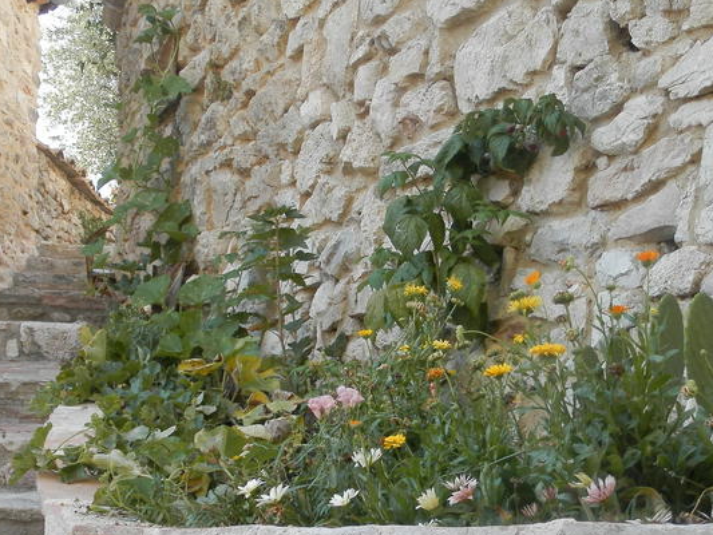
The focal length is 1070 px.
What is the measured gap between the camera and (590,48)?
7.99 ft

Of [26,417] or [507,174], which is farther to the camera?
[26,417]

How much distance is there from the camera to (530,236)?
2.55 metres

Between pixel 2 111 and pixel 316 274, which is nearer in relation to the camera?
pixel 316 274

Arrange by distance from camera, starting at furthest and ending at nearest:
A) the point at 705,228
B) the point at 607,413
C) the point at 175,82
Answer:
the point at 175,82, the point at 705,228, the point at 607,413

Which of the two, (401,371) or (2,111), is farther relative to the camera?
(2,111)

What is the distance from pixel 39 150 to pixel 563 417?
34.0 feet

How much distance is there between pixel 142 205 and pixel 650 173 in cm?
288

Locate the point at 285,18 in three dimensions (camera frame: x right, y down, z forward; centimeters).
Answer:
(-26, -90, 400)

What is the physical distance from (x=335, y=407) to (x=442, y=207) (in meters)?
0.70

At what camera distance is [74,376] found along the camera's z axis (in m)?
3.66

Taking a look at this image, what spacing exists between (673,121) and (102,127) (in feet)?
22.2

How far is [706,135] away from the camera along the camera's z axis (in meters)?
2.10

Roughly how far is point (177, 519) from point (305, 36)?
7.03 feet

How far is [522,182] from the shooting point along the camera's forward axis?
103 inches

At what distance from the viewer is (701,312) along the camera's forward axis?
179 cm

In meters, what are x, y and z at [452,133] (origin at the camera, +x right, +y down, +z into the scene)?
(0.25, -0.34, 2.79)

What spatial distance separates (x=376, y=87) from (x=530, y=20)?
0.70 m

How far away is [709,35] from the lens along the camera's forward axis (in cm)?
213

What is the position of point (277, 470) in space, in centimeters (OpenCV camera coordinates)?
(-16, 41, 215)

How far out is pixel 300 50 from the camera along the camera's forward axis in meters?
3.88

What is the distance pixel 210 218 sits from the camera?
14.9ft

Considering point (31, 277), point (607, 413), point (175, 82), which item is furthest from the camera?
point (31, 277)
